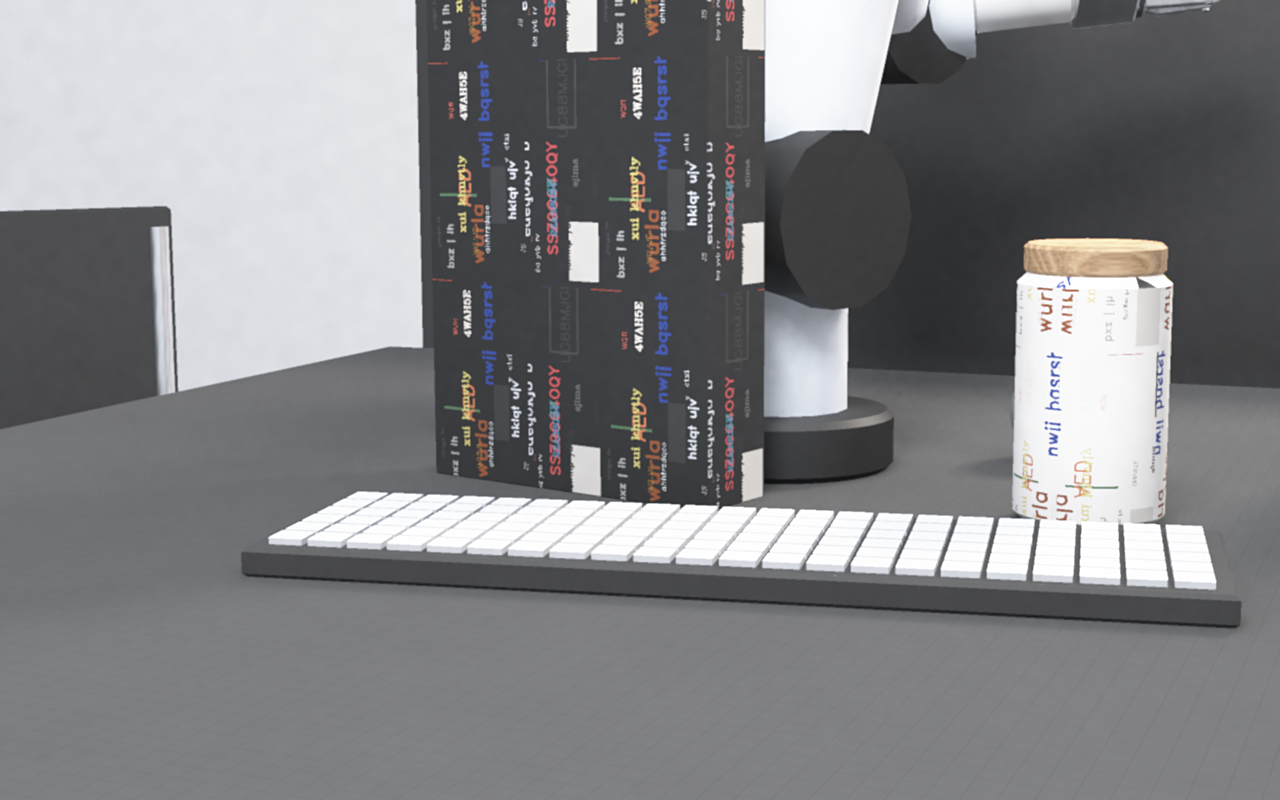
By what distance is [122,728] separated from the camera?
66.0 cm

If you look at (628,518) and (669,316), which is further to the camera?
(669,316)

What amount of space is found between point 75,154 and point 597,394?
411.9 centimetres

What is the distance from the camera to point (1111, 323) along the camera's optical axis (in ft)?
3.073

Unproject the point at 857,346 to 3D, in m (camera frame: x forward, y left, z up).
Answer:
(1.676, -0.189, 0.046)

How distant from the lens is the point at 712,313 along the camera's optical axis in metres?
1.003

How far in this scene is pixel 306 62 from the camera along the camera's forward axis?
4729 millimetres

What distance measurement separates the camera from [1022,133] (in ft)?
5.232

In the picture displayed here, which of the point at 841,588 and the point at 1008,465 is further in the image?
the point at 1008,465

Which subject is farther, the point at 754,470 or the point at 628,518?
the point at 754,470

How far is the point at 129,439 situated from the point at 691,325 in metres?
0.443

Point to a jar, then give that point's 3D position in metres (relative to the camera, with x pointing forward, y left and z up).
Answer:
(1092, 381), at (0.942, -0.221, 0.009)

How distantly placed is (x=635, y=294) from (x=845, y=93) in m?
0.185

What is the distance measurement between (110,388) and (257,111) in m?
2.021

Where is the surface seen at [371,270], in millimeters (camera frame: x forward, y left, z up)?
(4774, 663, 320)

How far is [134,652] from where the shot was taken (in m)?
0.754

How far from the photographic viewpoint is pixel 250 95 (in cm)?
476.7

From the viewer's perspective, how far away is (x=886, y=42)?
1.128m
